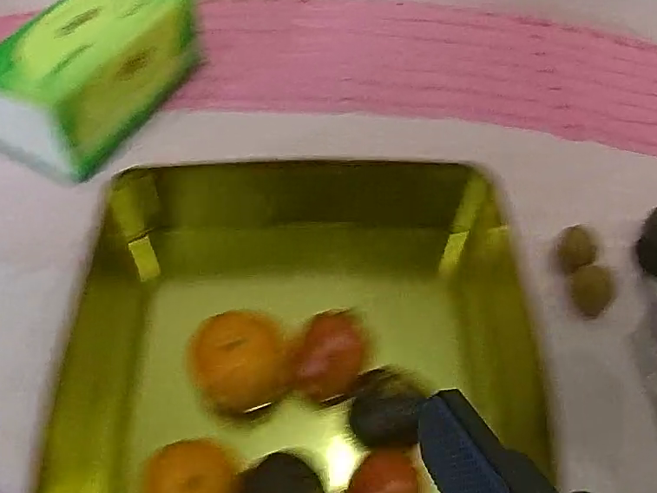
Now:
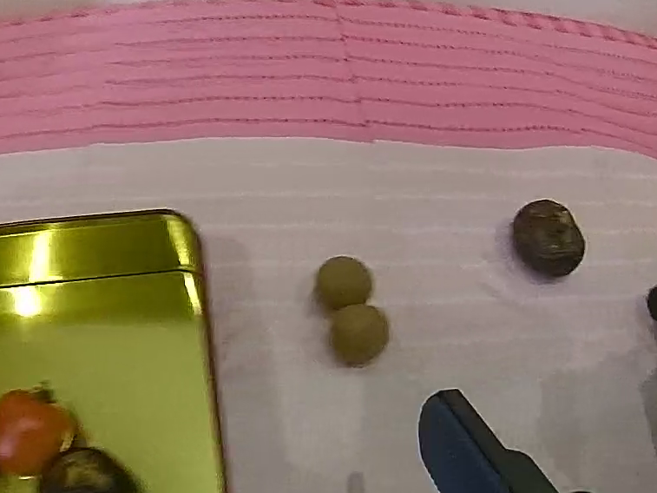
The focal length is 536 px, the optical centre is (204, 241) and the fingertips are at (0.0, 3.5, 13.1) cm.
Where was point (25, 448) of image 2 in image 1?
[331, 369]
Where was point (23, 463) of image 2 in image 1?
[331, 381]
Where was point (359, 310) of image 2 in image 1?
[591, 270]
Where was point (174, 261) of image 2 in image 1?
[451, 218]
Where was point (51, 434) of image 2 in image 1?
[354, 357]
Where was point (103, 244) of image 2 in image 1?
[403, 190]
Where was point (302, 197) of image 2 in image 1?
[537, 178]
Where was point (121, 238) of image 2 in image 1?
[423, 186]
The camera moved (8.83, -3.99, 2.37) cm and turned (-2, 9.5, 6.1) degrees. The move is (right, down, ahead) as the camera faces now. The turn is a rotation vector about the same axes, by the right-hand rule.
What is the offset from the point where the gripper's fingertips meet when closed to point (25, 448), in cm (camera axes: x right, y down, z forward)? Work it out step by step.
Same point in image 1: (331, 369)
Lens distortion: too large to triangulate
Depth by eye ≈ 17.8 cm
Right of the camera ≈ -6.6 cm
Down from the camera ≈ 7.6 cm
From the fingertips = (right, down, depth) - fingertips = (-6.6, 7.6, 17.8) - (0.0, 3.5, 13.1) = (-6.6, 4.1, 4.7) cm
If I closed now, would that point be between the fingertips? no
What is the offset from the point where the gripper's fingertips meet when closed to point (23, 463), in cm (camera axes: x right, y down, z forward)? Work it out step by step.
Same point in image 1: (331, 381)
Lens distortion: too large to triangulate
Depth by eye ≈ 17.8 cm
Right of the camera ≈ -6.7 cm
Down from the camera ≈ 8.2 cm
From the fingertips = (right, down, depth) - fingertips = (-6.7, 8.2, 17.8) - (0.0, 3.5, 13.1) = (-6.7, 4.7, 4.7) cm
If I closed now, would that point be between the fingertips? no
